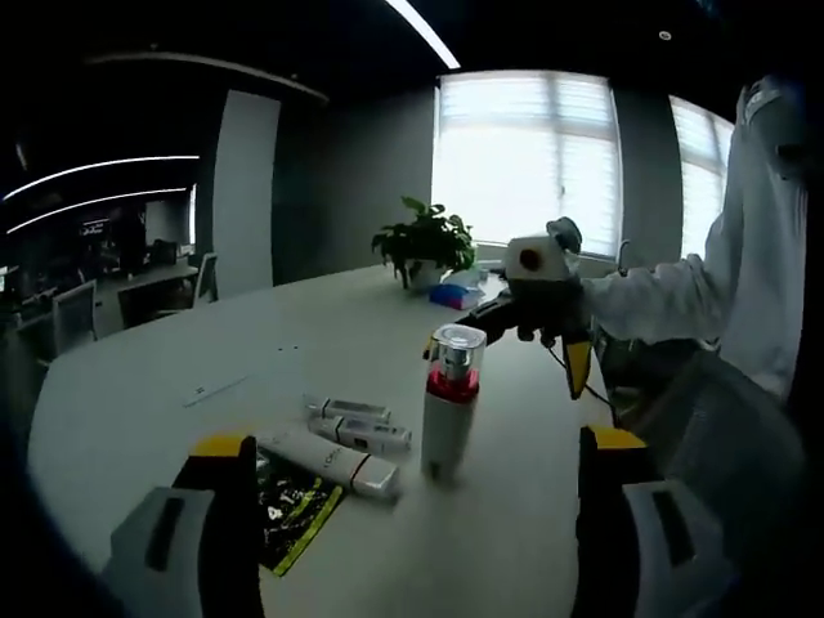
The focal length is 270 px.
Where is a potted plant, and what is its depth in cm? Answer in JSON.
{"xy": [425, 242], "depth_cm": 97.6}
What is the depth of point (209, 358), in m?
0.438
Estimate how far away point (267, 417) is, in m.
0.314
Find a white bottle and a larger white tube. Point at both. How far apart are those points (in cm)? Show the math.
White bottle: pixel (449, 410), depth: about 20.1 cm
Larger white tube: pixel (332, 461), depth: about 23.2 cm
Gap in the image plane: about 13.2 cm
Depth gap = 23.2 - 20.1 = 3.1 cm
Distance = sqrt(gap in the image plane^2 + depth gap^2) = sqrt(13.2^2 + 3.1^2) = 13.6 cm
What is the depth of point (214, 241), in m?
2.022
